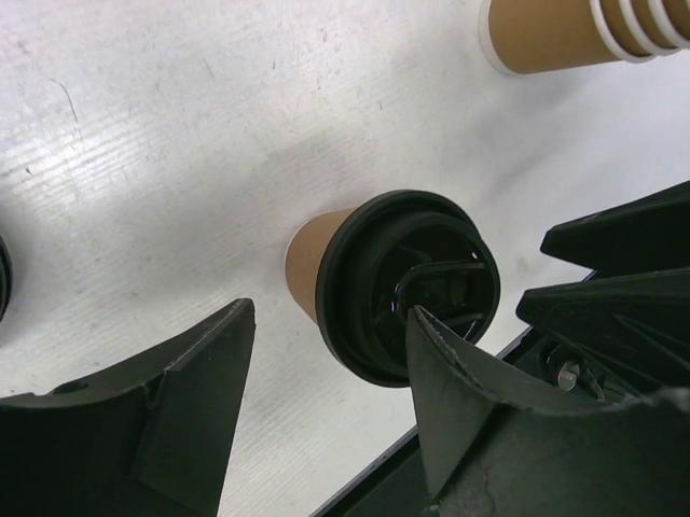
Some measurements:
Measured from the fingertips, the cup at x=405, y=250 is 39 mm away.
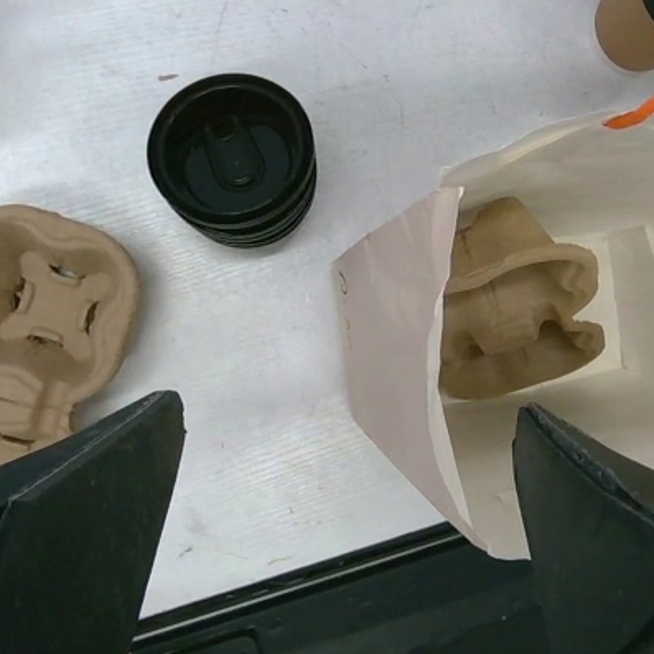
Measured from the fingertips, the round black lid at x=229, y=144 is 263 mm away.
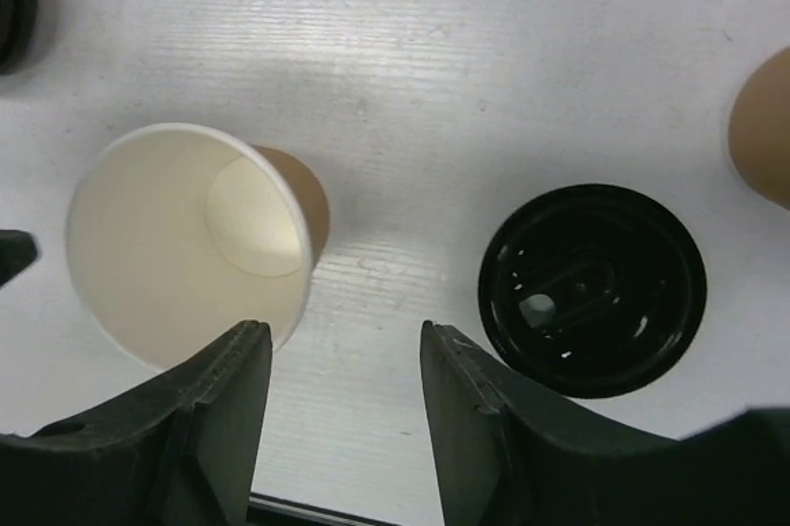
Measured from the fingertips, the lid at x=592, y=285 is 143 mm away.
